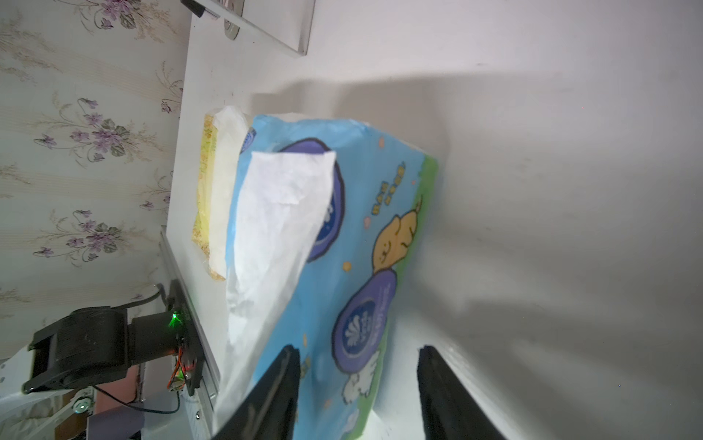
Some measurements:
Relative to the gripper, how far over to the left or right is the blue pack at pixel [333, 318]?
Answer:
0.8 centimeters to the left
